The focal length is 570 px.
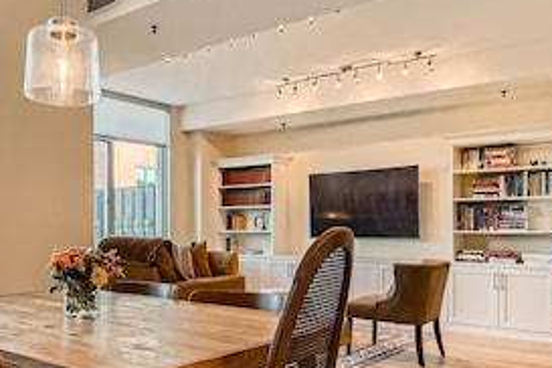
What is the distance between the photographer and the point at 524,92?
5.72 metres

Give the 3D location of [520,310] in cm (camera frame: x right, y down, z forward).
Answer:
(235, 123, 545)

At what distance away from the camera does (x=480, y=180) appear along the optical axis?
6.16 m

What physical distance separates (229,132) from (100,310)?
5790 millimetres

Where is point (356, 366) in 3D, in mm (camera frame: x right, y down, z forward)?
(621, 1423, 4300)

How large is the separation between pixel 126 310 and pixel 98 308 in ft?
0.42

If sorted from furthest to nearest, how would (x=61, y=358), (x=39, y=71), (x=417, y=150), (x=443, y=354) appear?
(x=417, y=150), (x=443, y=354), (x=39, y=71), (x=61, y=358)

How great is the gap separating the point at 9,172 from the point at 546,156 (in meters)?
4.95

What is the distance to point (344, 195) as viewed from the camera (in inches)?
271

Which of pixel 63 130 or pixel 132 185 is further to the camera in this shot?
pixel 132 185

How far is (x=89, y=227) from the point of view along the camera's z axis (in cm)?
418

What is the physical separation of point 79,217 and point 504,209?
167 inches

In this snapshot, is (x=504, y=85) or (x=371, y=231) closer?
(x=504, y=85)

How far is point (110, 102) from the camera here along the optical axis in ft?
22.7

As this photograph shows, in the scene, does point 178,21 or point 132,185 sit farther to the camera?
point 132,185

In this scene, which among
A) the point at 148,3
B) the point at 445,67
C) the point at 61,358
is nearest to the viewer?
the point at 61,358

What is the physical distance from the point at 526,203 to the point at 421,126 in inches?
55.5

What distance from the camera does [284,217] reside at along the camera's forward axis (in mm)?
7423

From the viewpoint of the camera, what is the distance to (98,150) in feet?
22.5

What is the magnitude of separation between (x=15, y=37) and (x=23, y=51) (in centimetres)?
10

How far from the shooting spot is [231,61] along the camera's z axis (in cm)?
563

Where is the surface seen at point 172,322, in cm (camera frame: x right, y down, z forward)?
(-37, 50, 199)

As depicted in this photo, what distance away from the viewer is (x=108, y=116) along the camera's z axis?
6.93 metres
